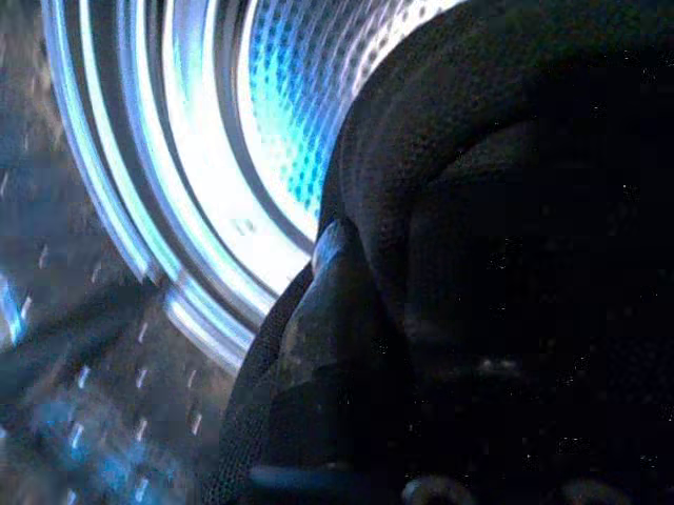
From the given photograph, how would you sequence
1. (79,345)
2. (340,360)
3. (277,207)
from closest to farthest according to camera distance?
(340,360), (79,345), (277,207)

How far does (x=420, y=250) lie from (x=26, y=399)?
0.342 meters

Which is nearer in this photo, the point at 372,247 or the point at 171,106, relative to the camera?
the point at 372,247

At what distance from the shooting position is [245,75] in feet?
1.313

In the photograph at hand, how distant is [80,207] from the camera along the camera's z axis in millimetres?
400

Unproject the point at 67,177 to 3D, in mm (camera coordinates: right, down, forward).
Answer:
(-250, -65, 395)

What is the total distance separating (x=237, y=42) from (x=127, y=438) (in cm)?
34.6

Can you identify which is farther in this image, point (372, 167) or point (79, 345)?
point (79, 345)

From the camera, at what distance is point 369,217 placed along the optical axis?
67 millimetres

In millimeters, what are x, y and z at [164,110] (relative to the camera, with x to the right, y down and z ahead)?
(-159, -126, 395)

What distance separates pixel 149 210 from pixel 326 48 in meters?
0.225

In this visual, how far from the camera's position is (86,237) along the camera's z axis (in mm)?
401

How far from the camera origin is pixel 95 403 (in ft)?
1.081

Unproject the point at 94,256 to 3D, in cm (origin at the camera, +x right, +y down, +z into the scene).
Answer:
(-22.9, 0.9, 40.1)

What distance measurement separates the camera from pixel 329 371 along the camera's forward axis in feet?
0.196

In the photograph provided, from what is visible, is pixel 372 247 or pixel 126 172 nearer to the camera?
pixel 372 247

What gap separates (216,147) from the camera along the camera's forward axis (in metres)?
0.415

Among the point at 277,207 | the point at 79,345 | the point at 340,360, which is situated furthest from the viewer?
the point at 277,207

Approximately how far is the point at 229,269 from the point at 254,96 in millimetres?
170

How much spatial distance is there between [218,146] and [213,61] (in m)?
0.077

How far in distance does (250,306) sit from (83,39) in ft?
0.888

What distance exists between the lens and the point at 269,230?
1.416 ft

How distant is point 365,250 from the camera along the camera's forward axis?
0.068 metres
